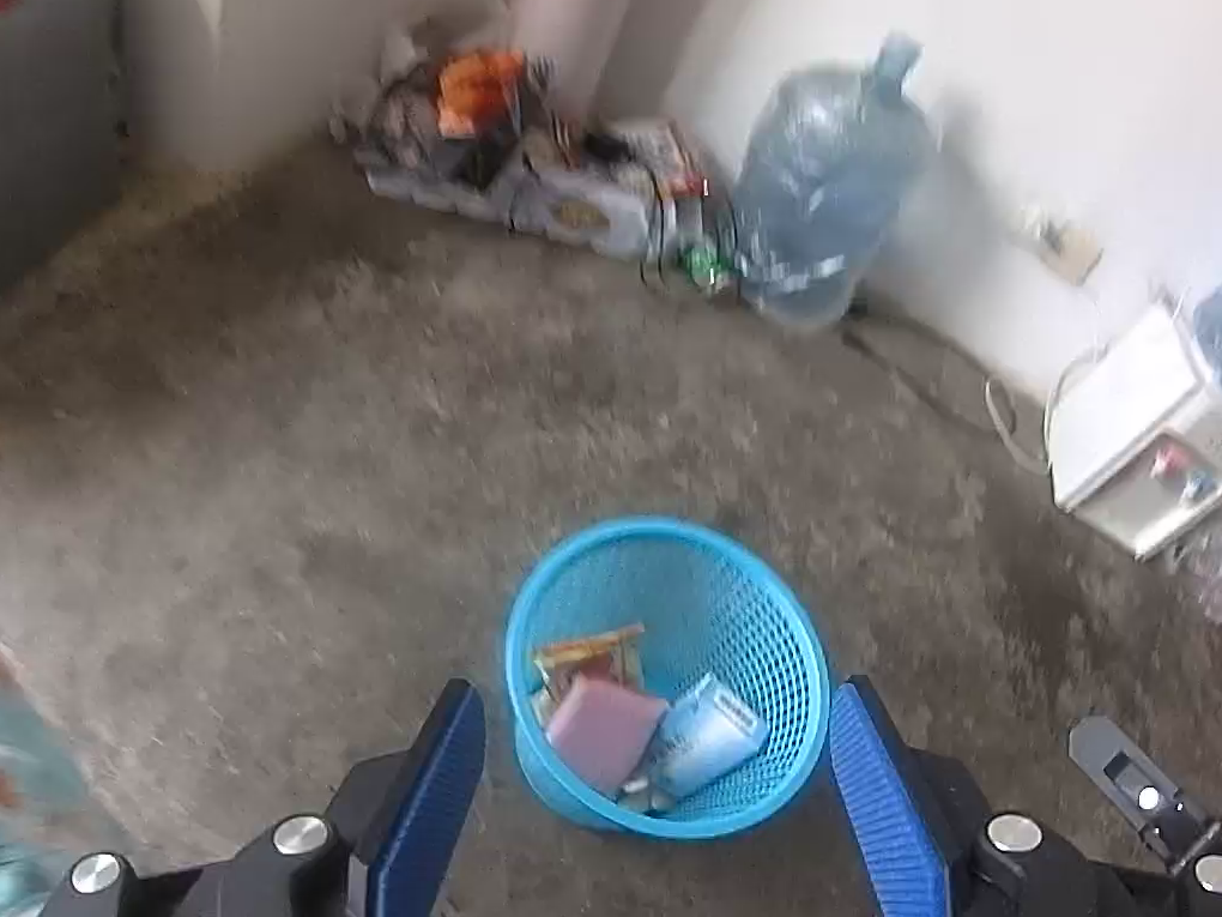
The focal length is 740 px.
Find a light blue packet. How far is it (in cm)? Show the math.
Position in the image: (711, 738)
Endpoints: (663, 719), (721, 777)
Apparent size = sqrt((721 - 663)**2 + (777 - 719)**2) = 82 px
True size ~ 7.0 cm
Distance = focal length * true size / apparent size = 740 * 7.0 / 82 = 63.2 cm
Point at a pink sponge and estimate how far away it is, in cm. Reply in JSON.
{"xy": [603, 727], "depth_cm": 59.4}
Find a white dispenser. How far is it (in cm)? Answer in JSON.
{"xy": [1148, 433], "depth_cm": 101.4}
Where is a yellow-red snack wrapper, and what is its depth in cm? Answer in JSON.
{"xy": [591, 655], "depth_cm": 60.3}
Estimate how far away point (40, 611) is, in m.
0.54
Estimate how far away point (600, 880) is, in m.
0.62
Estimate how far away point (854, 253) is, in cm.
108.2
